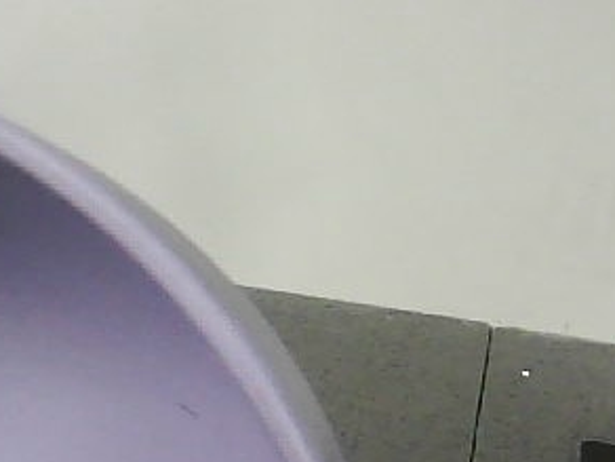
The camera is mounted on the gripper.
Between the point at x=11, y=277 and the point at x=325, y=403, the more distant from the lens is the point at x=325, y=403.
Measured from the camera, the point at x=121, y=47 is 65.2 cm away.
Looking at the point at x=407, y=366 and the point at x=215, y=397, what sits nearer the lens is the point at x=215, y=397.
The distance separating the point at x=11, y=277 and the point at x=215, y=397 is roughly 3.2 cm.
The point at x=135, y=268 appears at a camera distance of 13.5 cm.
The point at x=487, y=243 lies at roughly 66.2 cm from the camera.
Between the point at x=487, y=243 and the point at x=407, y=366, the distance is 9.4 cm.
